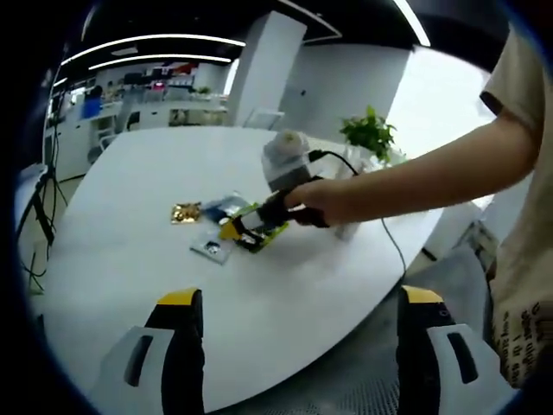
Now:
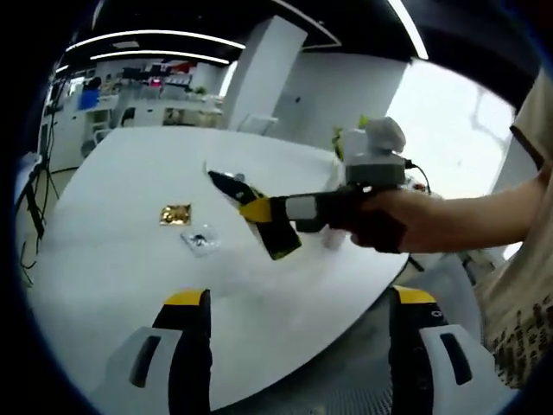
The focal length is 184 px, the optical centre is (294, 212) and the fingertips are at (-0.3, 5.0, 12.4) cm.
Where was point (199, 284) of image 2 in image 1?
[206, 283]
